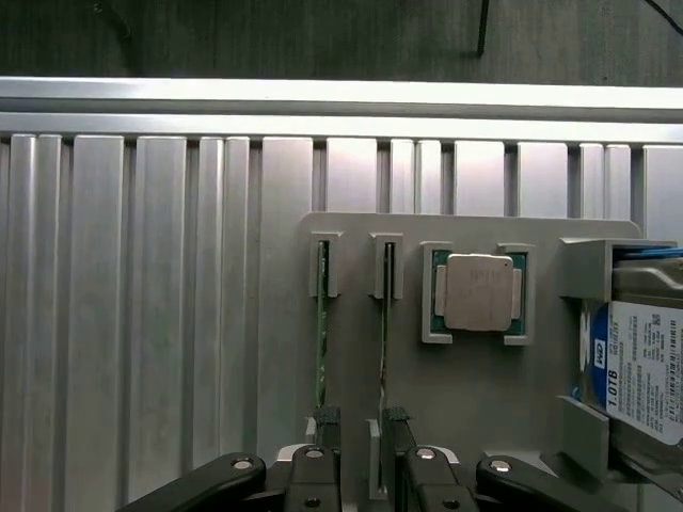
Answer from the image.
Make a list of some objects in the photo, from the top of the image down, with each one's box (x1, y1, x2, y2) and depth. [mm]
- gray plastic holder: [308, 231, 342, 298], 231 mm
- gray plastic holder: [369, 234, 404, 300], 231 mm
- gray plastic holder: [560, 238, 678, 303], 230 mm
- gray plastic holder: [420, 242, 454, 345], 240 mm
- gray plastic holder: [498, 243, 537, 346], 240 mm
- gray plastic holder: [557, 396, 609, 482], 227 mm

